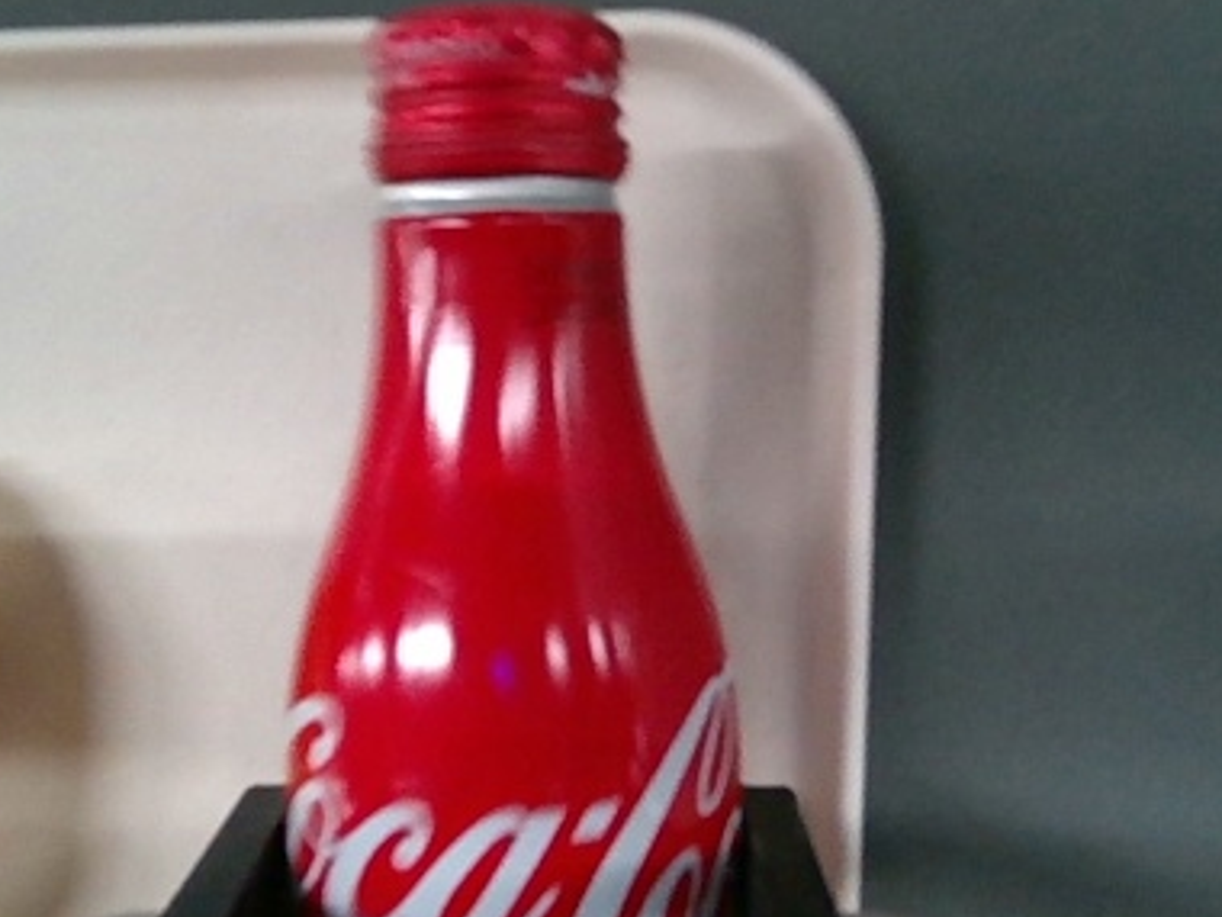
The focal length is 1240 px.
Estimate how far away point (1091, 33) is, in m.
0.183
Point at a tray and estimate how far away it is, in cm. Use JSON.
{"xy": [46, 271], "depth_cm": 21.1}
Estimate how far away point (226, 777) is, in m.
0.202
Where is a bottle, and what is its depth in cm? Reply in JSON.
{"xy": [512, 722], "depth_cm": 11.7}
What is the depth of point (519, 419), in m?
0.121
